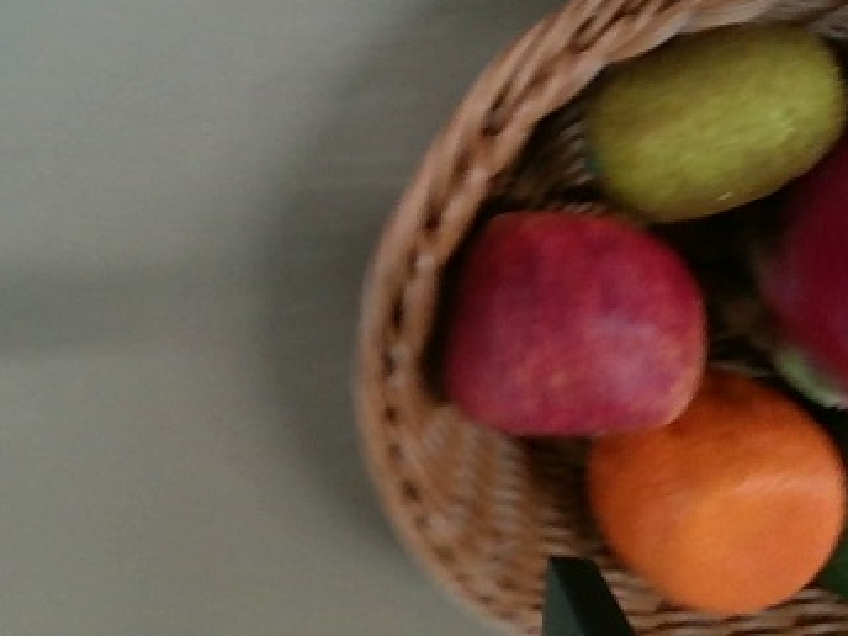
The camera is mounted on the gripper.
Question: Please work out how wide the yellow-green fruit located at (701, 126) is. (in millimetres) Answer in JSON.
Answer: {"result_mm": 45}

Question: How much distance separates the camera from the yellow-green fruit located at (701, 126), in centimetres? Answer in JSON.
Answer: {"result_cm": 23.8}

